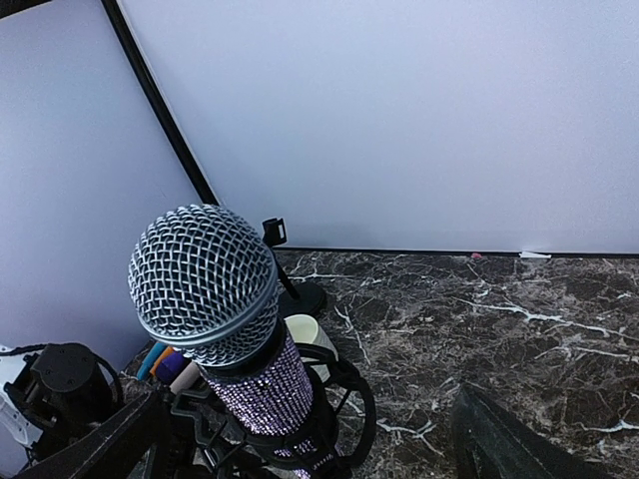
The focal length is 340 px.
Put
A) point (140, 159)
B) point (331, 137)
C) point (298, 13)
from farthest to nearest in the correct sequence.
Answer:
point (140, 159) → point (331, 137) → point (298, 13)

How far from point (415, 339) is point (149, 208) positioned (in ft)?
2.466

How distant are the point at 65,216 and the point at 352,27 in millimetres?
755

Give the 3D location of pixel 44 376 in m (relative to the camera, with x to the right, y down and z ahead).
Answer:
(-0.233, 0.119, 0.220)

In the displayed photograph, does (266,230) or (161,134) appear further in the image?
(161,134)

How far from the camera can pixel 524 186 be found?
0.512m

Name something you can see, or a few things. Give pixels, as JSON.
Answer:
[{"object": "microphone", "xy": [205, 278]}]

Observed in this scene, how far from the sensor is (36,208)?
2.050ft

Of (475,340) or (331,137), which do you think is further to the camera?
(331,137)

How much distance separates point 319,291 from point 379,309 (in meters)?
0.141

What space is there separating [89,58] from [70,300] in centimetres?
63.3

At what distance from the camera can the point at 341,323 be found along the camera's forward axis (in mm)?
614

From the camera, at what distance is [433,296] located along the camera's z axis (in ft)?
1.897

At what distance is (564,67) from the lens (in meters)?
0.362

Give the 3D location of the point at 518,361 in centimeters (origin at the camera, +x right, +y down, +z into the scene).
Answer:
(29.3, 17.1, 40.0)

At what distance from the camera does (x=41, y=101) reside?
60.9 centimetres

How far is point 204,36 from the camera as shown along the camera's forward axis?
2.160 ft

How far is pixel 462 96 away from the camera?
484 mm
